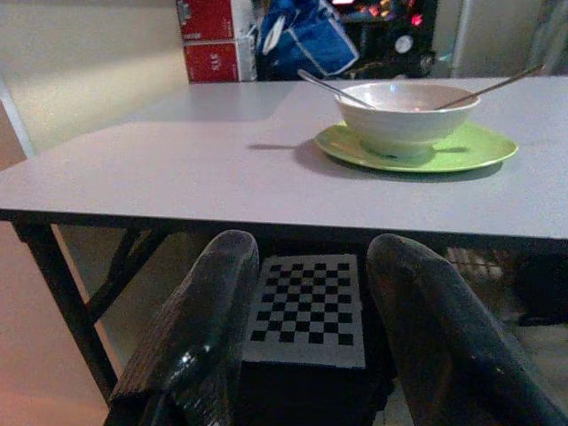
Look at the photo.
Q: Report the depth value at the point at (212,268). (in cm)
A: 7.5
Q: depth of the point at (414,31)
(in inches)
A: 43.6
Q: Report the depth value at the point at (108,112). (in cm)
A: 70.2
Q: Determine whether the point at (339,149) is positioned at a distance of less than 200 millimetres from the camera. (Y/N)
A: N
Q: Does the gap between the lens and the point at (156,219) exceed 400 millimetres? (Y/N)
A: N
